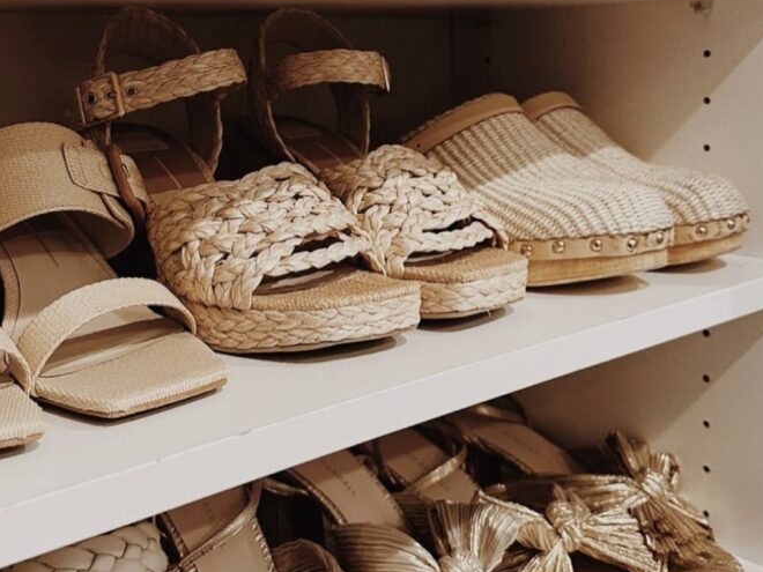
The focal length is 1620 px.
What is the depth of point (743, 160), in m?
1.064
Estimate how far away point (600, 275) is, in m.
0.946
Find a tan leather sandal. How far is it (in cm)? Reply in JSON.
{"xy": [69, 275], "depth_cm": 86.3}
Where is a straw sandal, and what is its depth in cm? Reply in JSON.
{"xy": [383, 176], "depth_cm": 91.8}
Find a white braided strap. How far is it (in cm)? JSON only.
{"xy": [250, 234], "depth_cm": 82.2}
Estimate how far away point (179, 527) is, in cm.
93.5
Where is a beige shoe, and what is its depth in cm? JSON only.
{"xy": [679, 186], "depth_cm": 101.3}
